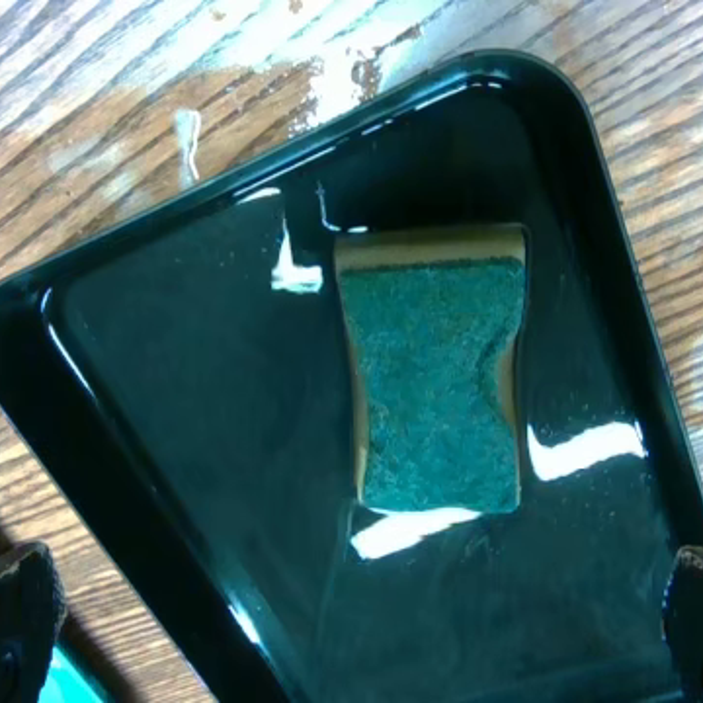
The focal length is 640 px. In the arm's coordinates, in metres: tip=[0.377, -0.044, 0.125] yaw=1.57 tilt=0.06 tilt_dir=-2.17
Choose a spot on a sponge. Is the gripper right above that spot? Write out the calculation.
Sponge: pixel (428, 381)
Spot straight below the gripper: (377, 335)
Offset right in the image ≈ 0.016 m
Offset up in the image ≈ -0.015 m
Image right, in the arm's axes = (cos(yaw), sin(yaw)) = (cos(1.57), sin(1.57)) = (0.001, 1.000)
Image up, in the arm's axes = (-sin(yaw), cos(yaw)) = (-1.000, 0.001)
Move = offset right × image right + offset up × image up = 0.016 × (0.001, 1.000) + (-0.015) × (-1.000, 0.001) = (0.015, 0.016) m
Goal = tip + move = (0.377, -0.044) + (0.015, 0.016) = (0.392, -0.028) m
Length of the move = √(0.015² + 0.016²) = 0.022 m
Lined up (within 0.02 m)? 0.022 ≥ 0.02, so no
